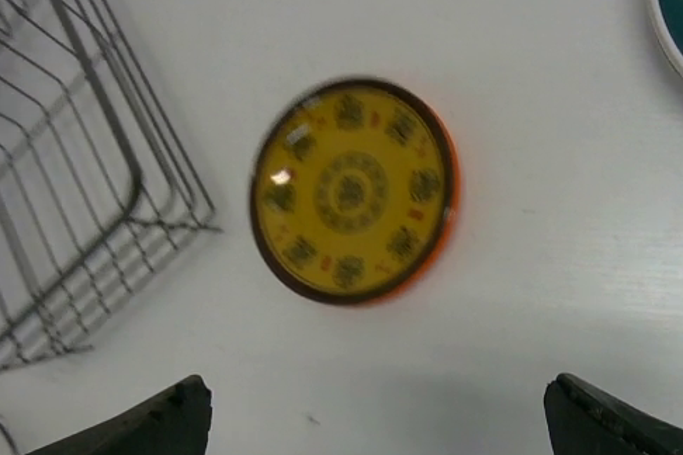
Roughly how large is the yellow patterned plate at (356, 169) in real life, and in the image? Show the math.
Actual span ≈ 14.6 cm
Opposite edges: (354, 79), (354, 302)
Apparent span = 302 - 79 = 223 px
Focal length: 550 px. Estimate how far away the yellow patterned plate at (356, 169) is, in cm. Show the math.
Distance from the camera = focal length · actual span / apparent span = 550 · 14.6 / 223 = 36.0 cm
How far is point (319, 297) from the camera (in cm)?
36.9
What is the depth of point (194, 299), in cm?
43.5
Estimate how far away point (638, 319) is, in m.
0.306
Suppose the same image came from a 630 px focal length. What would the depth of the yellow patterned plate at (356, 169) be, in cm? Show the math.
Distance from the camera = focal length · actual span / apparent span = 630 · 14.6 / 223 = 41.2 cm
